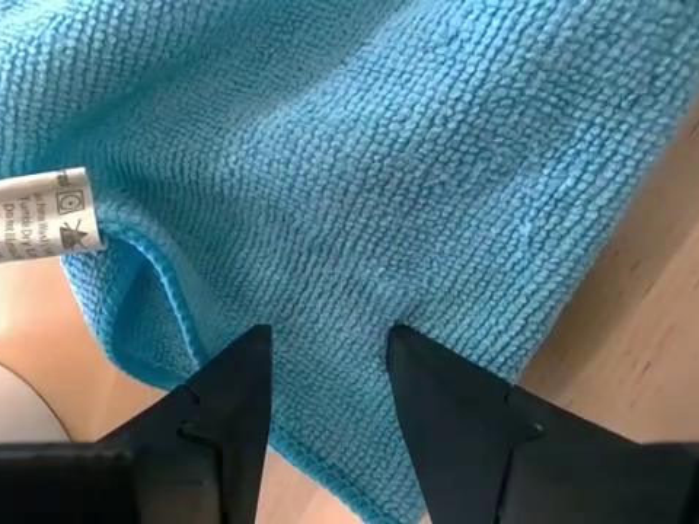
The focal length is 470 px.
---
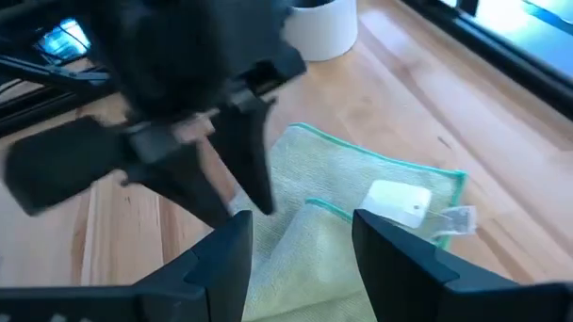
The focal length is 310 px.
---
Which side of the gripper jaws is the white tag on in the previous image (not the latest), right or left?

Left

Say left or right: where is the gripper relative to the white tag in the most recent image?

Left

